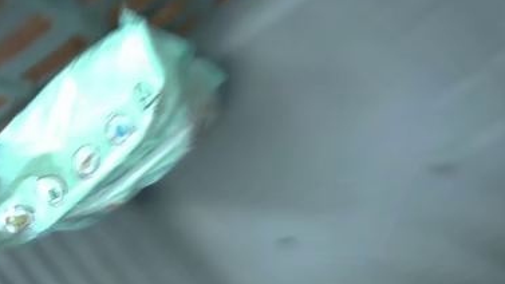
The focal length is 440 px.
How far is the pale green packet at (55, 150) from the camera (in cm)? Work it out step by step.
Actual span ~ 4.9 cm
Edges: (20, 114), (111, 206)
Apparent span = sqrt((111 - 20)**2 + (206 - 114)**2) = 129 px
Distance = focal length * actual span / apparent span = 440 * 4.9 / 129 = 16.7 cm
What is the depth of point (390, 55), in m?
0.221
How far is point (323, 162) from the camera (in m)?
0.228
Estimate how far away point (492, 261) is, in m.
0.234
